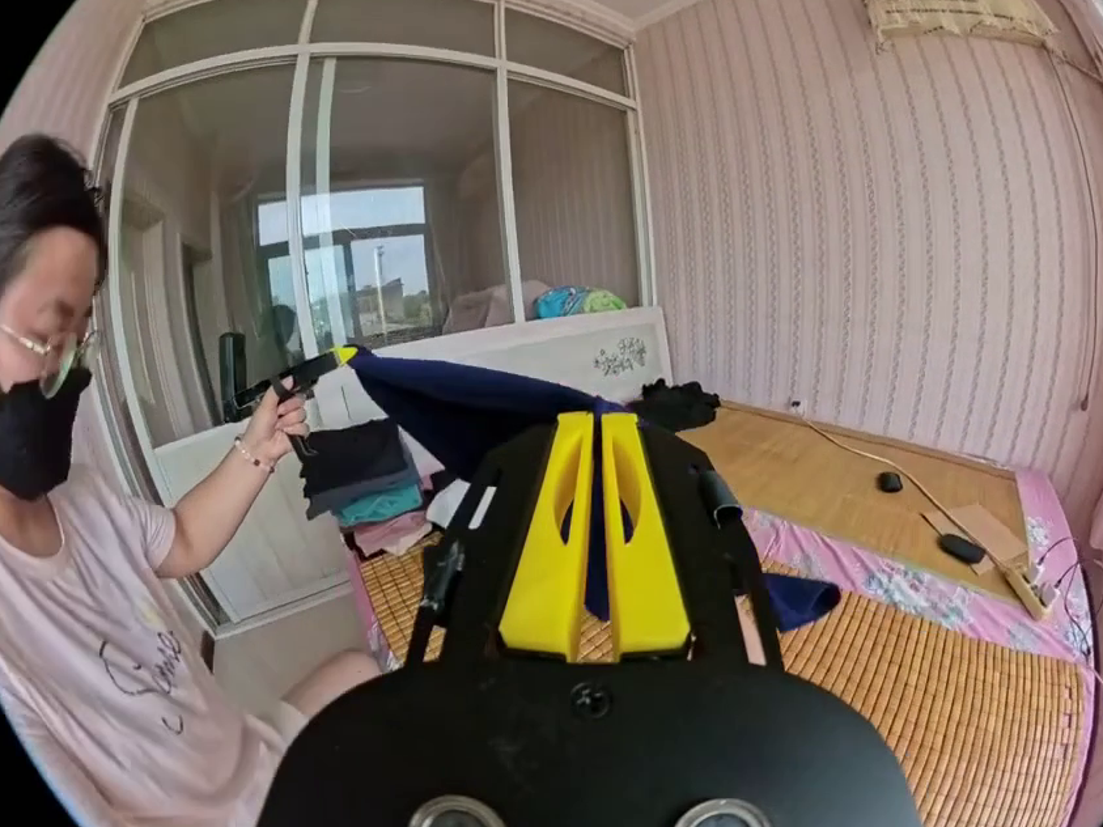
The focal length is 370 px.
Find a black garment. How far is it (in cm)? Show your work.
Pixel: (684, 407)
Edges: (631, 403), (716, 409)
Size in the image = sqrt((716 - 631)^2 + (409 - 403)^2) = 85 px
Real size ≈ 37.6 cm
Depth = focal length * real size / size in the image = 370 * 37.6 / 85 = 163.7 cm
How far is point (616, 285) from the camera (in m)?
1.992
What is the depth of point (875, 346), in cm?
121.4
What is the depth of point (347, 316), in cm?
118.0
